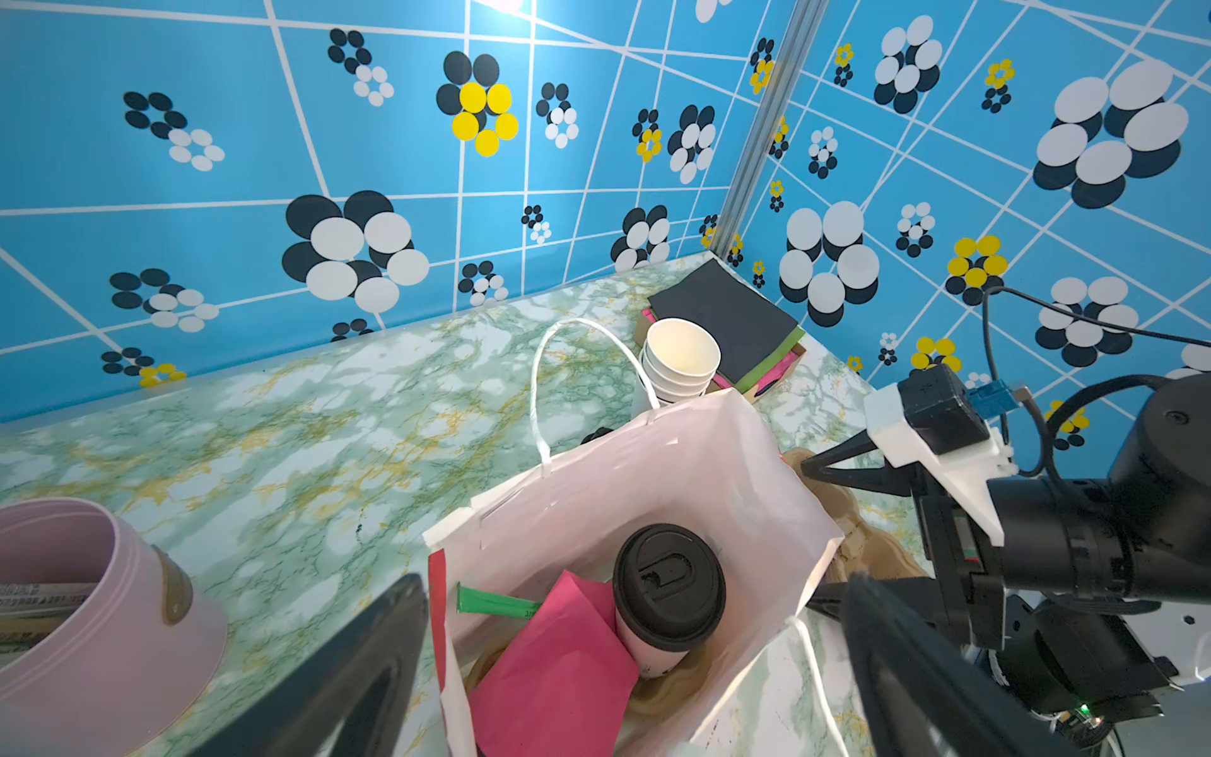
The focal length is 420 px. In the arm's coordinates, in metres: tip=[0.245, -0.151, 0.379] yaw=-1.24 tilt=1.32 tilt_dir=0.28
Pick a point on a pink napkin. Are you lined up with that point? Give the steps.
Pink napkin: pixel (563, 661)
Where the gripper would land, going straight down: below the image
Error right in the image ≈ 0.008 m
Error up in the image ≈ 0.050 m
Image right, in the arm's axes = (cos(yaw), sin(yaw)) = (cos(-1.24), sin(-1.24)) = (0.325, -0.946)
Image up, in the arm's axes = (-sin(yaw), cos(yaw)) = (0.946, 0.325)
Move = error right * image right + error up * image up = 0.008 * (0.325, -0.946) + 0.050 * (0.946, 0.325) = (0.050, 0.009) m
New position = tip + move = (0.245, -0.151) + (0.050, 0.009) = (0.295, -0.142) m
Distance to move = sqrt(0.050^2 + 0.009^2) = 0.051 m
Lined up (within 0.02 m)? 0.051 >= 0.02, so no
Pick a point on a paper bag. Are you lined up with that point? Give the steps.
Paper bag: pixel (655, 459)
Where the gripper would land, going straight down: below the image
Error right in the image ≈ 0.053 m
Error up in the image ≈ 0.144 m
Image right, in the arm's axes = (cos(yaw), sin(yaw)) = (cos(-1.24), sin(-1.24)) = (0.325, -0.946)
Image up, in the arm's axes = (-sin(yaw), cos(yaw)) = (0.946, 0.325)
Move = error right * image right + error up * image up = 0.053 * (0.325, -0.946) + 0.144 * (0.946, 0.325) = (0.153, -0.003) m
New position = tip + move = (0.245, -0.151) + (0.153, -0.003) = (0.398, -0.154) m
Distance to move = sqrt(0.153^2 + (-0.003)^2) = 0.153 m
Lined up (within 0.02 m)? 0.153 >= 0.02, so no
